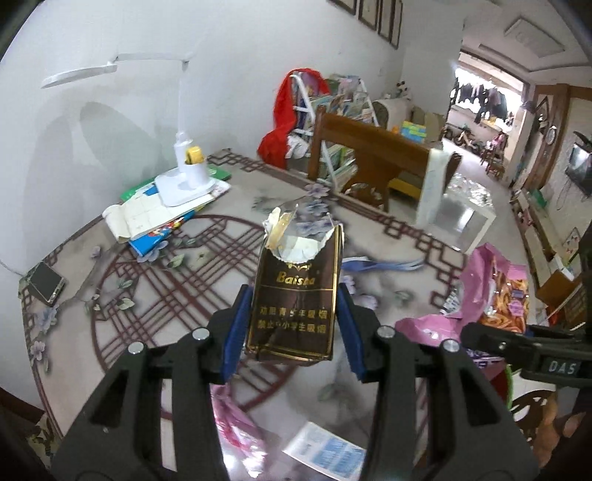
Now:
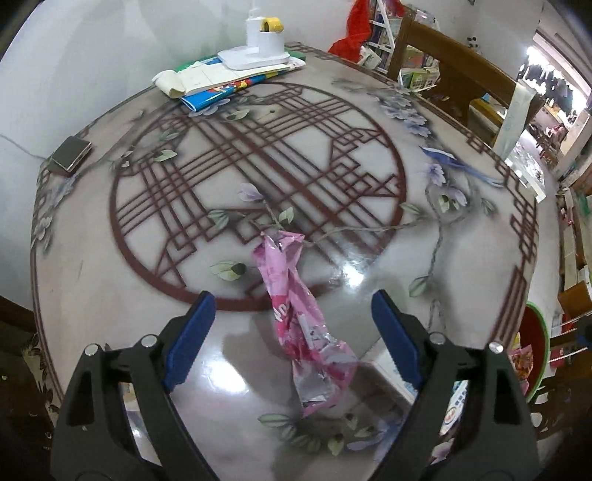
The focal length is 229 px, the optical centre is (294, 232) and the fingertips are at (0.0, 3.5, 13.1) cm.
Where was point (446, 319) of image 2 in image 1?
[354, 410]
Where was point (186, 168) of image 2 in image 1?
[144, 318]
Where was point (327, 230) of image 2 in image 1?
[250, 365]
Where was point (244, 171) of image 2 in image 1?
[185, 321]
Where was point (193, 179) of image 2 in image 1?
[151, 329]
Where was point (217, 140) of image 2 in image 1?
[162, 290]
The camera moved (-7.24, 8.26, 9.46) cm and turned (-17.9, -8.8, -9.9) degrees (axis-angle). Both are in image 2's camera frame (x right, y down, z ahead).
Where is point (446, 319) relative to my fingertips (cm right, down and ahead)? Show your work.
Same point in image 1: (354, 410)
Lens distortion: too large to triangulate
Estimated depth: about 18.6 cm
Right of the camera: about 15.7 cm
Down from the camera: about 9.0 cm
From the fingertips = (right, down, depth) - fingertips = (15.7, 9.0, 18.6) - (0.0, 3.5, 13.1) = (15.7, 5.5, 5.5) cm
Between the fingers? no
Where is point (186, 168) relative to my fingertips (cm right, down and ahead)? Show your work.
Same point in image 1: (144, 318)
Lens distortion: too large to triangulate
Estimated depth: about 26.6 cm
Right of the camera: about -14.1 cm
Down from the camera: about -8.4 cm
From the fingertips = (right, down, depth) - fingertips = (-14.1, -8.4, 26.6) - (0.0, 3.5, 13.1) = (-14.1, -11.9, 13.5) cm
Between the fingers? no
